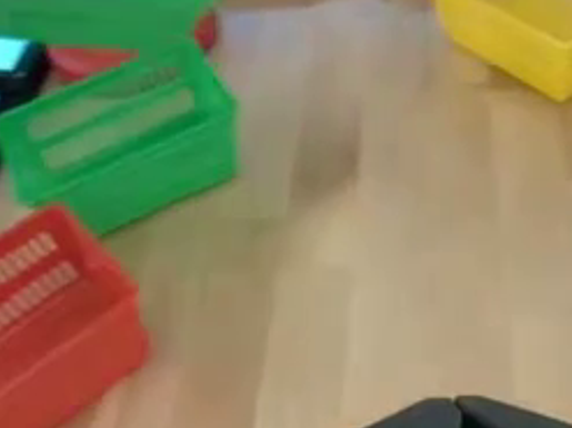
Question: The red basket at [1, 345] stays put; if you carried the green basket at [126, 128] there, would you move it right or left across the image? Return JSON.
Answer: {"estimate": "left"}

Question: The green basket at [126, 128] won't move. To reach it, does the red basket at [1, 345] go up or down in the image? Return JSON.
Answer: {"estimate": "up"}

